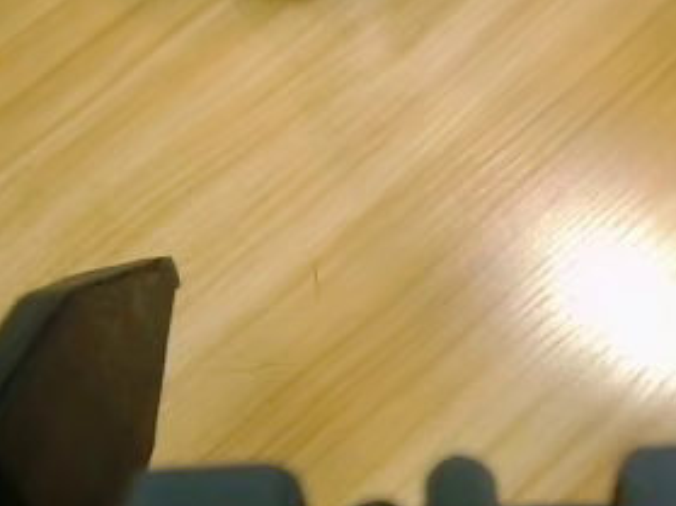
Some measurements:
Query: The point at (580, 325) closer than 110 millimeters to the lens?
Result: no
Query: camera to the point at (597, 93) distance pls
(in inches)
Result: approx. 11.1 inches
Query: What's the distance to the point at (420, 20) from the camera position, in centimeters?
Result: approx. 28.7 centimeters
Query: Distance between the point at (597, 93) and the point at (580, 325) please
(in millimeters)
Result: approx. 94 millimeters
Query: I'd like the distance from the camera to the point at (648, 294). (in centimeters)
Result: approx. 26.7 centimeters
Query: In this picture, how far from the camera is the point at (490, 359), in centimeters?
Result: approx. 26.3 centimeters
